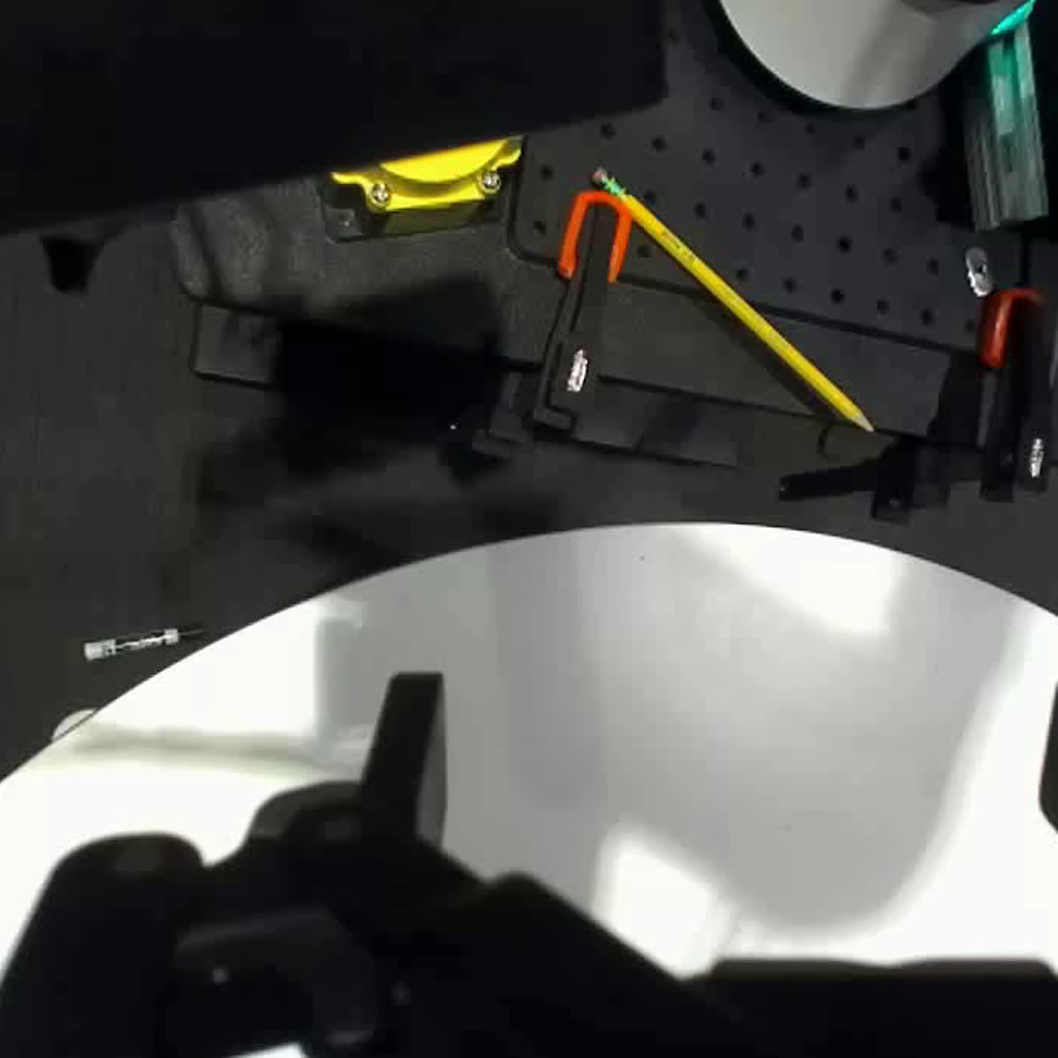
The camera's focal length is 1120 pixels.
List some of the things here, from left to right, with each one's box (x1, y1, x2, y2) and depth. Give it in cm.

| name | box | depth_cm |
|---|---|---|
| black perforated board | [512, 3, 1020, 350] | 59.1 |
| orange and black clamp | [529, 190, 632, 431] | 55.2 |
| orange and black clamp | [978, 288, 1052, 501] | 61.9 |

